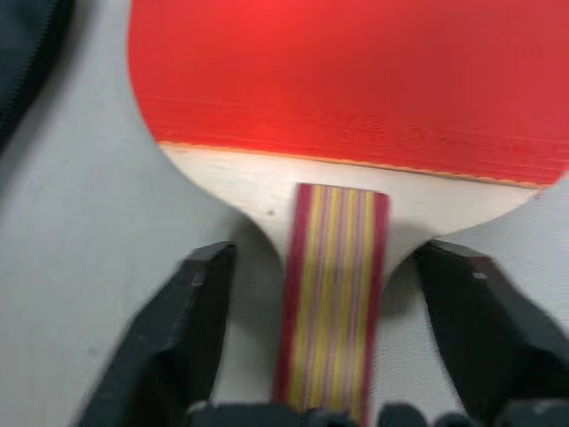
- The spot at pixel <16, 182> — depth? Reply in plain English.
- It's about 0.119 m away.
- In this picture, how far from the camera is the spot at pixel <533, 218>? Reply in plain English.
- Close to 0.112 m.
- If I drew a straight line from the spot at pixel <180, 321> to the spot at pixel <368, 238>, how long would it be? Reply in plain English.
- Straight line: 0.054 m.
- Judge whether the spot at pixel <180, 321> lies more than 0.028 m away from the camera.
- Yes.
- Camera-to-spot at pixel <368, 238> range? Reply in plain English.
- The camera is 0.095 m from the spot at pixel <368, 238>.
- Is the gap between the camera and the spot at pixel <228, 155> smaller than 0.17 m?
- Yes.
